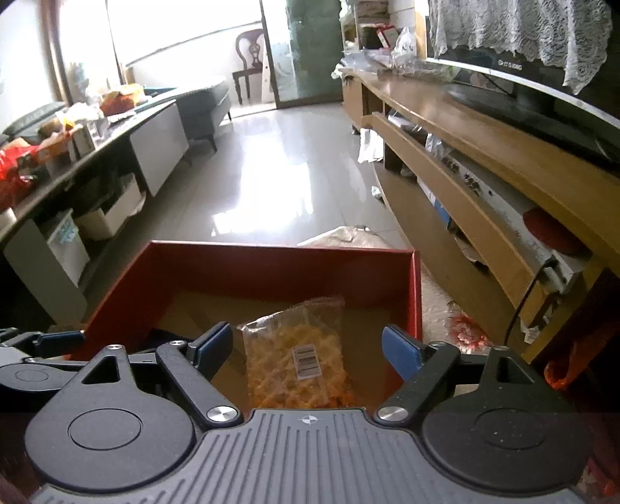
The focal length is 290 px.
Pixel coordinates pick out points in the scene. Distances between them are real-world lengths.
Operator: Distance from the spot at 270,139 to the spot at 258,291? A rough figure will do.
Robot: around 1.6 m
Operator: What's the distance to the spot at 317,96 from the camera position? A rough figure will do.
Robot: around 2.3 m
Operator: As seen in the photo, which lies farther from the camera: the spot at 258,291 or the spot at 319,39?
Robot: the spot at 319,39
